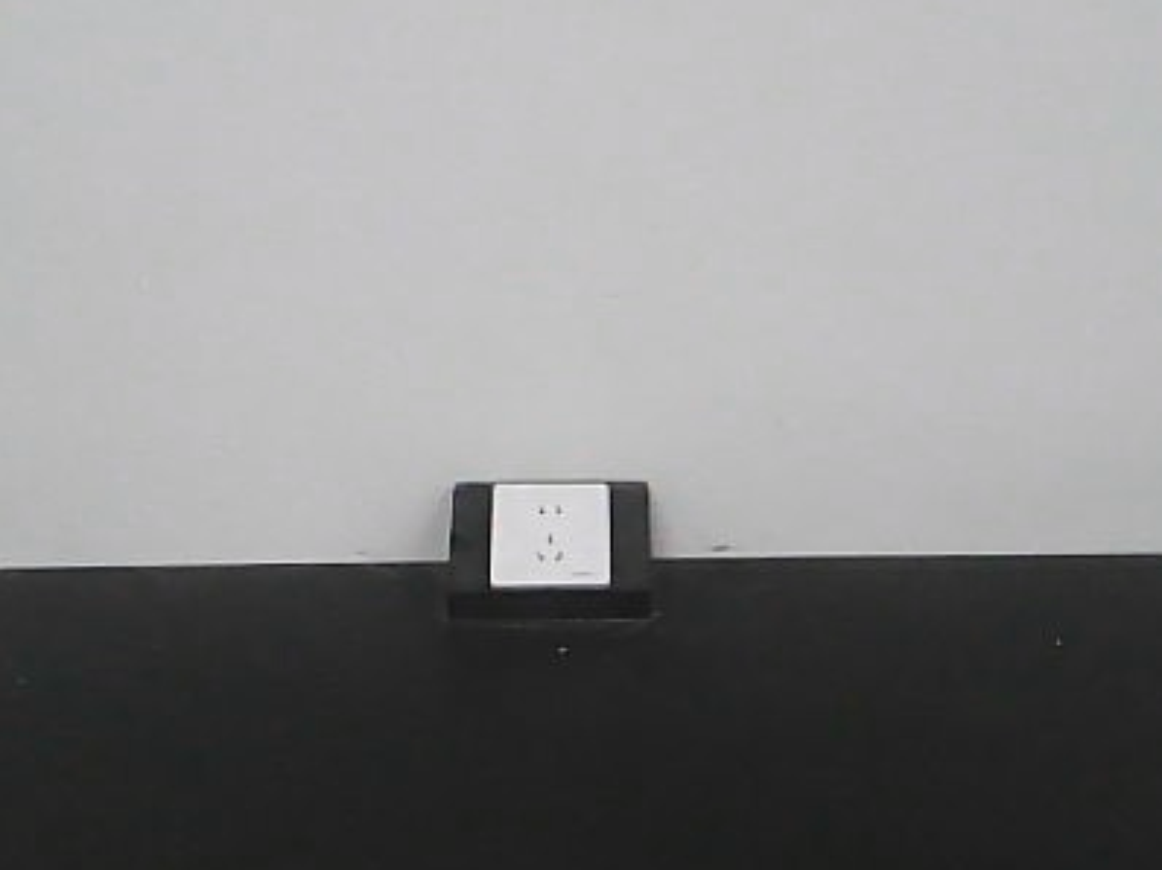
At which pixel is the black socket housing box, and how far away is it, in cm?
(559, 550), 103.6 cm
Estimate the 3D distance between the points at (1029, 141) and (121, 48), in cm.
61.5
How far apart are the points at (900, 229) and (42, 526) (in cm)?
67.7
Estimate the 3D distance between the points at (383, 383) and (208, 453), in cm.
14.2
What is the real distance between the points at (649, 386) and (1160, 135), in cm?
39.7
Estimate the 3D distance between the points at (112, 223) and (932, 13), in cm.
57.6
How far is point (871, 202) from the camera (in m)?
1.000
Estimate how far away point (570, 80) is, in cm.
96.3
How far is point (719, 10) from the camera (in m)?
0.947
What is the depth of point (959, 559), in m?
1.114
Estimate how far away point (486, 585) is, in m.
1.021
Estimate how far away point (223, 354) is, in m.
1.028
